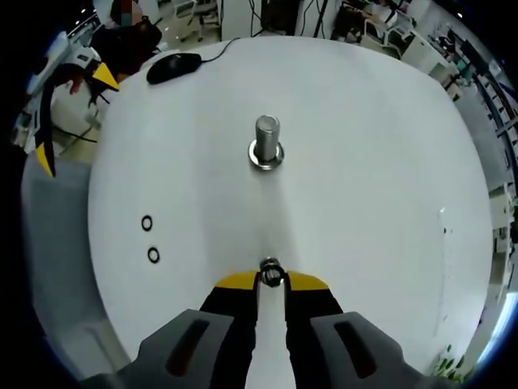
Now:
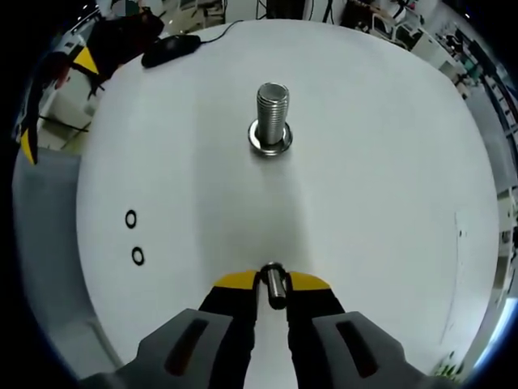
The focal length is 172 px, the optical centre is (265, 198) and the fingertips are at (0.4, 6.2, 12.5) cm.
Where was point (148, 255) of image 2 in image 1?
[163, 254]
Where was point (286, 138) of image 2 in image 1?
[279, 155]
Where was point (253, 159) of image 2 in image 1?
[252, 172]
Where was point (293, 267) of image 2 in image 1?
[291, 267]
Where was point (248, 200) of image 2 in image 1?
[248, 208]
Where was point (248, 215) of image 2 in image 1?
[249, 221]
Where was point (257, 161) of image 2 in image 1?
[256, 174]
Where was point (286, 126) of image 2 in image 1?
[279, 145]
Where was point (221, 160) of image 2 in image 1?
[225, 173]
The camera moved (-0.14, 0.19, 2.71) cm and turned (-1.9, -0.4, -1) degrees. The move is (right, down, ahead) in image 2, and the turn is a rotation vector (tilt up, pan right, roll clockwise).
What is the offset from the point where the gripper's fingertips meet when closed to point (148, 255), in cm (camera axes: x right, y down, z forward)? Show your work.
Same point in image 1: (163, 254)
Lens distortion: too large to triangulate
Depth ≈ 13.0 cm
Right of the camera ≈ -11.2 cm
Down from the camera ≈ 5.5 cm
Offset = (right, down, depth) − fingertips = (-11.2, 5.5, 13.0) − (0.4, 6.2, 12.5) = (-11.6, -0.7, 0.5) cm
If I closed now, would that point be between the fingertips? no
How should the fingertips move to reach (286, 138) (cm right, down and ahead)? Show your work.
Same point in image 1: (279, 155)
Lens distortion: too large to triangulate
Depth ≈ 13.2 cm
Right of the camera = (x − centre x) × depth ÷ focal length = (286 − 265) × 13.2 ÷ 172 = 1.6 cm
Down from the camera = (y − centre y) × depth ÷ focal length = (138 − 198) × 13.2 ÷ 172 = -4.6 cm
Offset = (right, down, depth) − fingertips = (1.6, -4.6, 13.2) − (0.4, 6.2, 12.5) = (1.2, -10.8, 0.7) cm
If I closed now, would that point be between the fingertips? no
